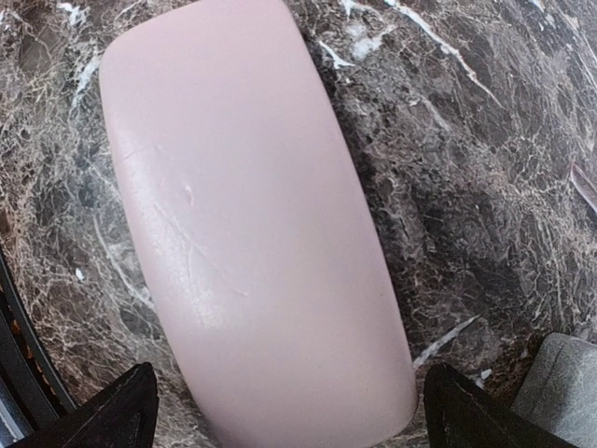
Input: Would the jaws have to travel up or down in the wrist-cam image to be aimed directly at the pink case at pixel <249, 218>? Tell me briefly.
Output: In the picture, up.
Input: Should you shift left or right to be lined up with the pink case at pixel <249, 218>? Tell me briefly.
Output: Left, I think.
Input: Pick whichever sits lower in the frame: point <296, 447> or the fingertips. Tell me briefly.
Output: Point <296, 447> is lower in the frame.
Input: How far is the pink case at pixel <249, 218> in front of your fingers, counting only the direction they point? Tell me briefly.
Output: The pink case at pixel <249, 218>: 0.6 in.
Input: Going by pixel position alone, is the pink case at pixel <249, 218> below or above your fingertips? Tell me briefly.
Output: The pink case at pixel <249, 218> appears above the fingertips in the 2D image.
